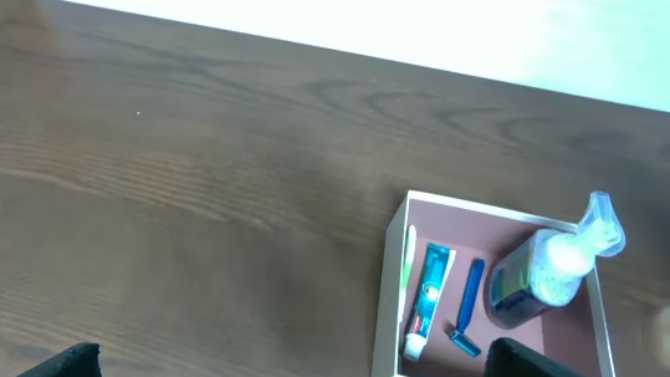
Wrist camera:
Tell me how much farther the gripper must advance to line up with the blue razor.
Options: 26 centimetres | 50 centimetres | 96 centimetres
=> 26 centimetres
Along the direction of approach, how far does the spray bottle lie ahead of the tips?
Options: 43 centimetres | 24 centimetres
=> 24 centimetres
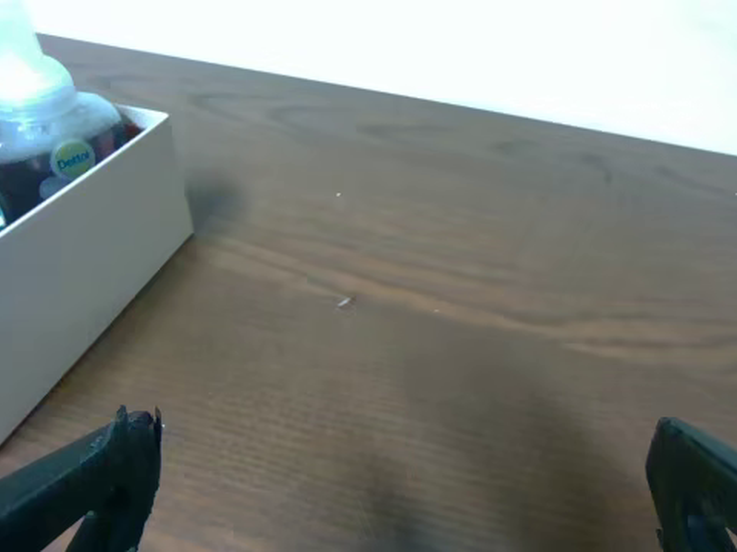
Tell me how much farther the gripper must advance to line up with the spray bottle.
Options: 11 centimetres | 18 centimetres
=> 18 centimetres
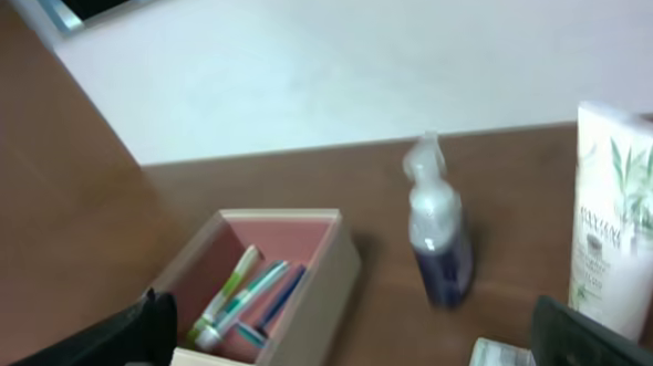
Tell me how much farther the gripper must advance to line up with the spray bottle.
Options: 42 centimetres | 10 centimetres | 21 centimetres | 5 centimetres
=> 21 centimetres
